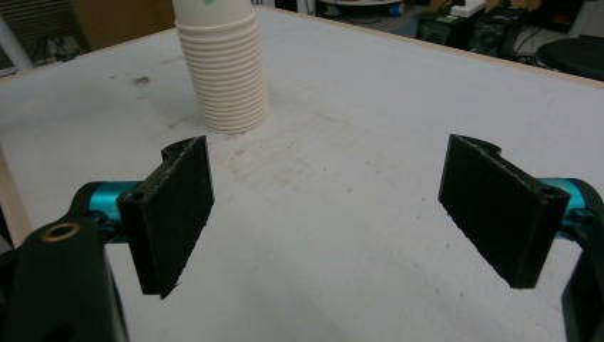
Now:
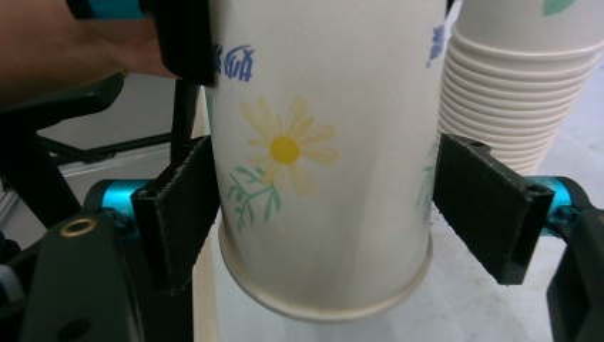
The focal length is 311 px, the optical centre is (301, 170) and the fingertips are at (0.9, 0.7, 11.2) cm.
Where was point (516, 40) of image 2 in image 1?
[207, 21]
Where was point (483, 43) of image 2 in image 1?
[196, 25]
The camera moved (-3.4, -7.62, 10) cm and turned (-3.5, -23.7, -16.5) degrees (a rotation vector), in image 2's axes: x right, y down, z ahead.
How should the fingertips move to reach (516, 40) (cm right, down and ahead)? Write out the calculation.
Match in image 1: (207, 21)
Lens distortion: small
Without the rotation = (207, 21) rotated by (3.5, 23.7, 16.5) degrees = (386, -4)
Disparity in x = 386 - 516 = -130 px
Pixels from centre = 386 - 301 = 85 px
Depth = (focal length × move right - pixels from centre × move ahead) / disparity = (311 × (-3.4) - 85 × 10) / (-130) = (-1057.4 - 850) / (-130) = -1907.4 / (-130) = 14.7 cm
Right of the camera = (x - centre x) × depth / focal length = (516 - 301) × 14.7 / 311 = 10.2 cm
Down from the camera = (y - centre y) × depth / focal length = (40 - 170) × 14.7 / 311 = -6.1 cm
Offset = (right, down, depth) - fingertips = (10.2, -6.1, 14.7) - (0.9, 0.7, 11.2) = (9.3, -6.8, 3.5) cm
Between the fingers? no
